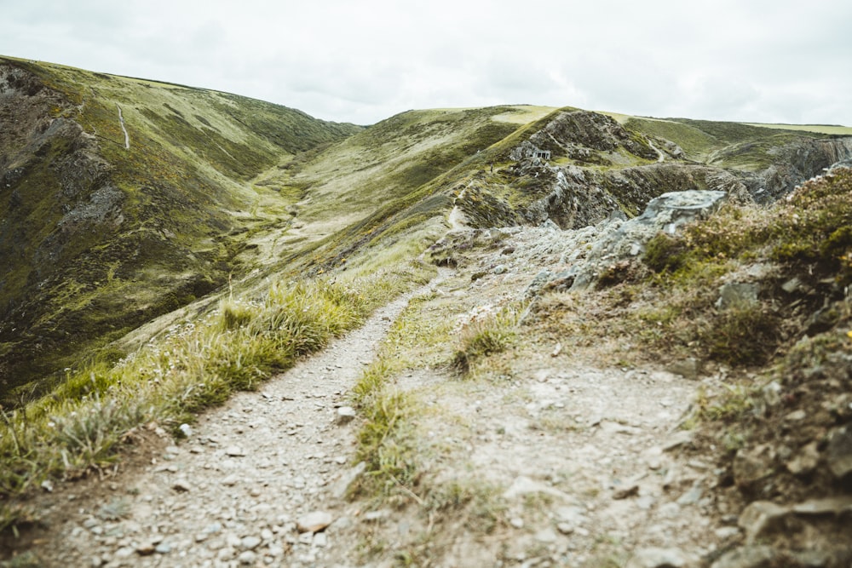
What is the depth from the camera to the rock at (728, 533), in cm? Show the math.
Opposite edges: (715, 535), (738, 527)
Actual size across the line of sight: about 18.3 cm
Size in the image = sqrt((738 - 715)^2 + (535 - 527)^2) = 24 px
Focal length: about 420 px
Distance = focal length * actual size / size in the image = 420 * 18.3 / 24 = 320.2 cm
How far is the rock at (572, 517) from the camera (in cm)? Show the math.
Opposite edges: (555, 510), (586, 520)
Actual size across the line of sight: about 29.2 cm
Size in the image = sqrt((586 - 555)^2 + (520 - 510)^2) = 33 px
Distance = focal length * actual size / size in the image = 420 * 29.2 / 33 = 371.6 cm
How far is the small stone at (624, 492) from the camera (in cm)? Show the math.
Opposite edges: (612, 495), (639, 488)
Actual size across the line of sight: about 26.9 cm
Size in the image = sqrt((639 - 612)^2 + (495 - 488)^2) = 28 px
Distance = focal length * actual size / size in the image = 420 * 26.9 / 28 = 403.5 cm
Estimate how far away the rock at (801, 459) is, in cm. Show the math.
Opposite edges: (788, 470), (816, 443)
Actual size across the line of sight: about 30.6 cm
Size in the image = sqrt((816 - 788)^2 + (470 - 443)^2) = 39 px
Distance = focal length * actual size / size in the image = 420 * 30.6 / 39 = 329.5 cm
